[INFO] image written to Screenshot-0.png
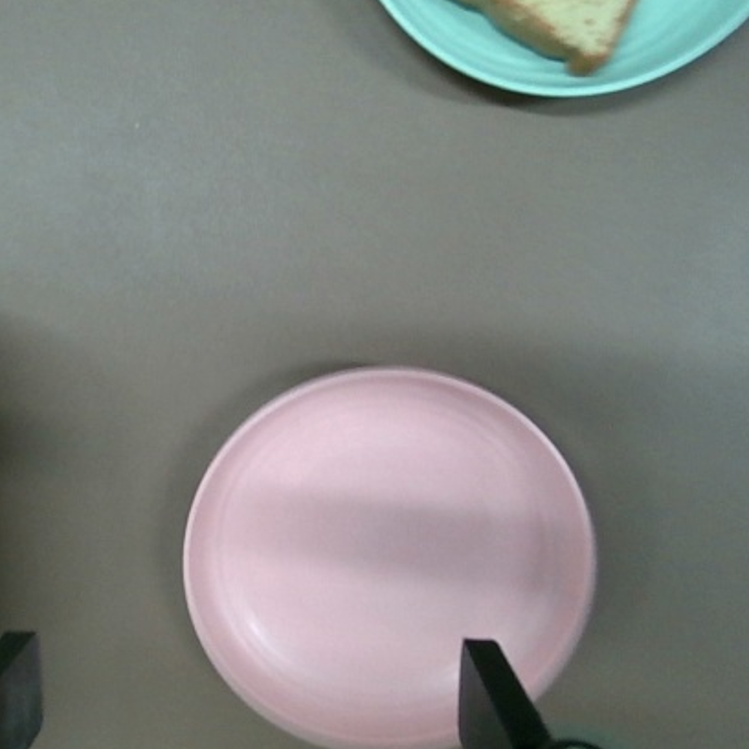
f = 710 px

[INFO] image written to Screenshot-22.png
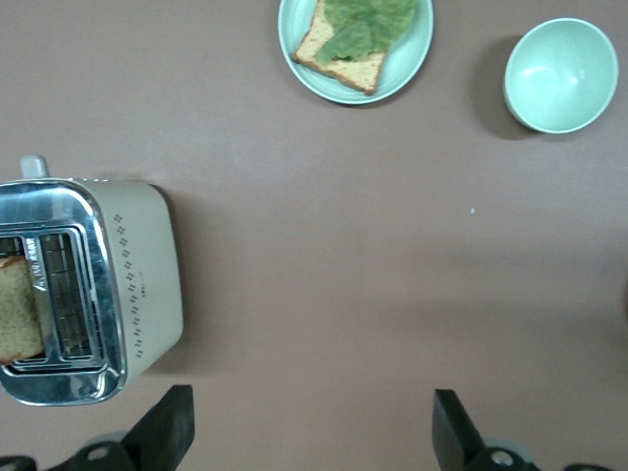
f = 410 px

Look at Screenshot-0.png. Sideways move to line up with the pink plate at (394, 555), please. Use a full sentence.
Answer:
To be in line with the pink plate at (394, 555), the fingertips should slide 6.0 centimetres to the right.
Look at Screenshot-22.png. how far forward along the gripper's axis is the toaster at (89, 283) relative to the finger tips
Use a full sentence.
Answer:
Only counting the approach direction, the toaster at (89, 283) is forward of the fingertip plane by 26.6 centimetres.
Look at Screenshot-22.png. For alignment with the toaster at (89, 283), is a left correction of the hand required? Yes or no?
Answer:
Yes
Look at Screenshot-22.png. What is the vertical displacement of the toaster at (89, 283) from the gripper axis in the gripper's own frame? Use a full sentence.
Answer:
In tool coordinates, the vertical delta from the gripper's pointing axis to the toaster at (89, 283) is 1.1 centimetres up.
